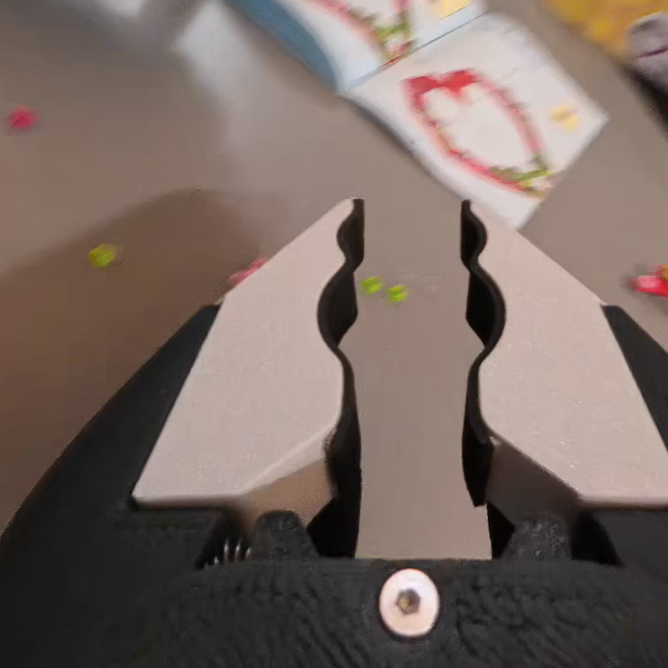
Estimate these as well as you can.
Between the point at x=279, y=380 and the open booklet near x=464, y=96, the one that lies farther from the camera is the open booklet near x=464, y=96.
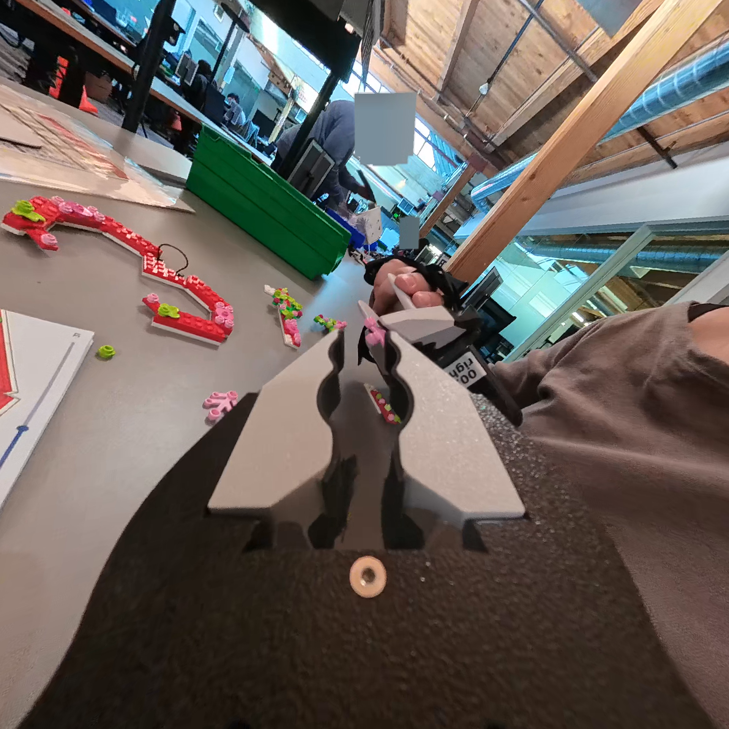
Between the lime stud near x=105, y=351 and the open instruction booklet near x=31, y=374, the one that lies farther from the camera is the lime stud.
